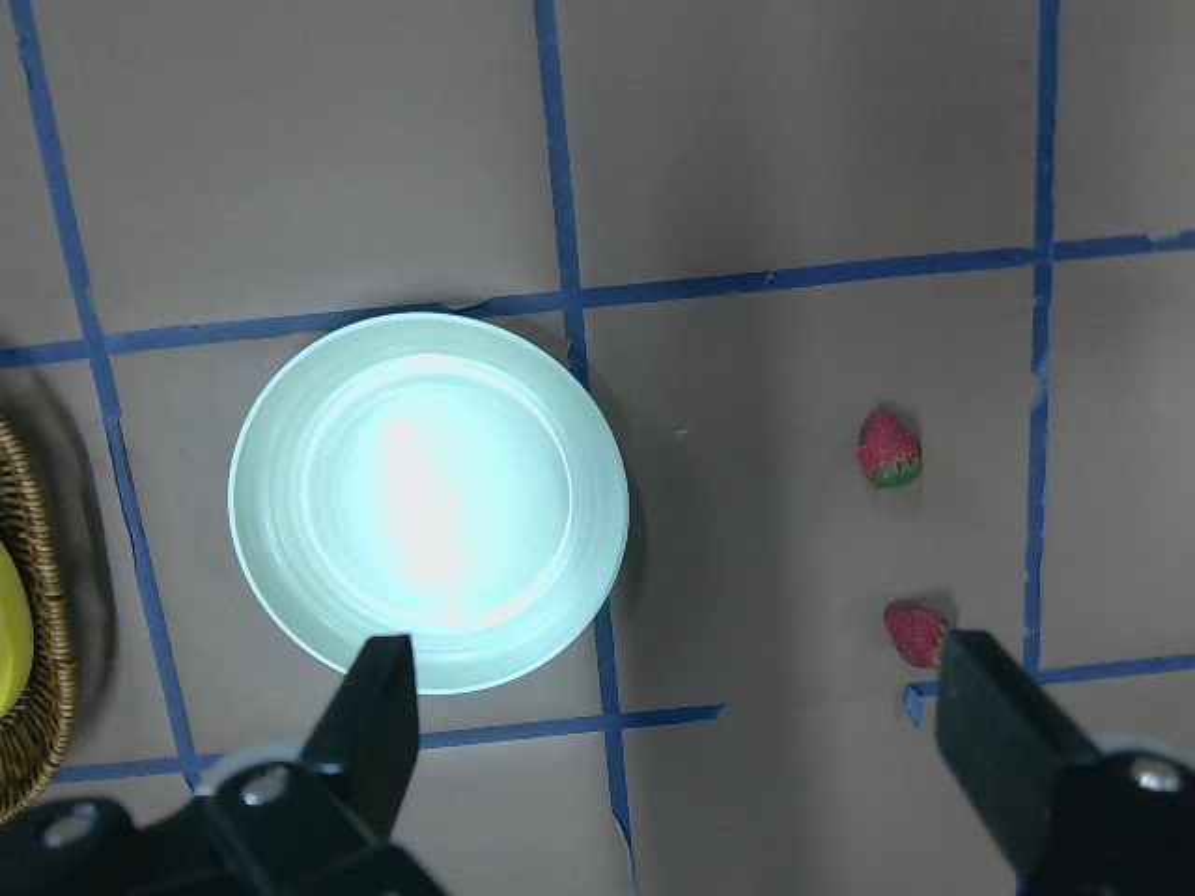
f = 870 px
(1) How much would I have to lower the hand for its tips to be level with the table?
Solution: 0.299m
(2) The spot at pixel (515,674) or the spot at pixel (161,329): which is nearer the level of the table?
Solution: the spot at pixel (161,329)
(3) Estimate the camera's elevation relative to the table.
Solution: 0.444m
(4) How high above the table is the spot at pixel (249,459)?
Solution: 0.019m
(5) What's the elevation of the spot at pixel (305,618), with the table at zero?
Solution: 0.018m
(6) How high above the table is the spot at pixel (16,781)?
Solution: 0.030m
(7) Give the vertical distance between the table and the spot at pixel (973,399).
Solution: 0.000m
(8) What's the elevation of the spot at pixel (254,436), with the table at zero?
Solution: 0.019m
